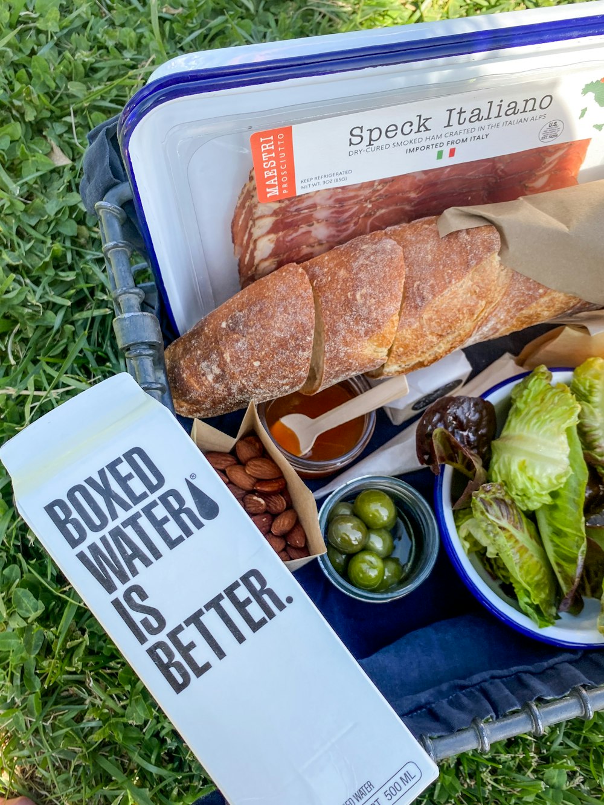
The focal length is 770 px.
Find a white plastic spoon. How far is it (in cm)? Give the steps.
Position in the image: (342, 413)
Opposite edges: (272, 429), (407, 384)
Apparent size = √((407 - 272)² + (429 - 384)²) = 142 px
Actual size ≈ 9.1 cm
Depth = focal length · actual size / apparent size = 770 · 9.1 / 142 = 49.3 cm
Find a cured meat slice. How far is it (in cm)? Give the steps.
Position in the image: (388, 203)
Opposite edges: (234, 241), (584, 157)
Apparent size = √((584 - 234)² + (241 - 157)²) = 360 px
Actual size ≈ 21.5 cm
Depth = focal length · actual size / apparent size = 770 · 21.5 / 360 = 46.0 cm
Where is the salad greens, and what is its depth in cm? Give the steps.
Position in the image: (567, 525)
Opposite edges: (560, 610), (574, 425)
Apparent size = √((574 - 560)² + (610 - 425)²) = 186 px
Actual size ≈ 10.5 cm
Depth = focal length · actual size / apparent size = 770 · 10.5 / 186 = 43.5 cm
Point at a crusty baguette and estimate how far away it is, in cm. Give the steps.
Position in the image: (356, 317)
Opposite edges: (169, 369), (588, 304)
Apparent size = √((588 - 169)² + (369 - 304)²) = 424 px
Actual size ≈ 24.6 cm
Depth = focal length · actual size / apparent size = 770 · 24.6 / 424 = 44.7 cm
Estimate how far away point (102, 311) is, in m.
0.536
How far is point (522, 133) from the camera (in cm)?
43.1
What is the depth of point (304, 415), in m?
0.514
